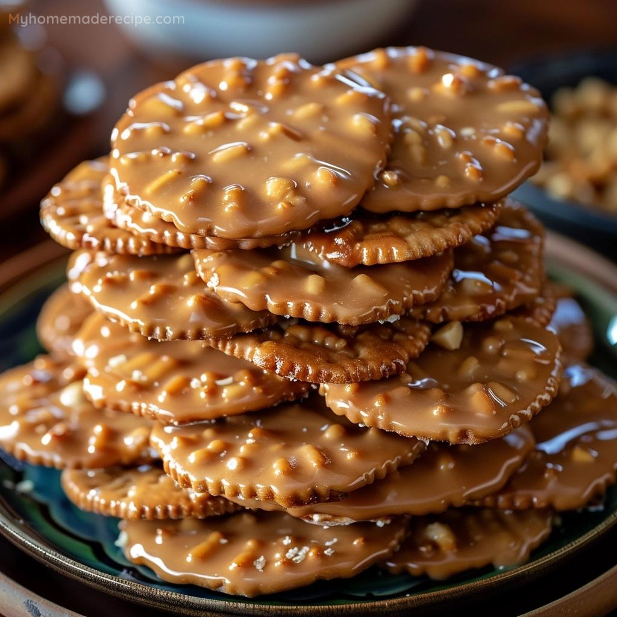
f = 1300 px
1. Check whether the distance from the camera to the round cracker at <426, 483> is below 7 inches.
No
2. Check whether the distance from the camera to pixel <246, 206> is below 10 inches.
Yes
3. Check whether the distance from the camera to pixel <404, 396> is below 20 inches.
Yes
4. Check whether the distance from the camera to pixel <488, 168> is below 6 inches.
No
5. Check whether the distance from the camera to pixel <47, 511> is below 6 inches.
No
6. If you measured straight from the round cracker at <426, 483> to pixel <488, 168> with a ruler, what would you get? Round it.
Around 2 inches.
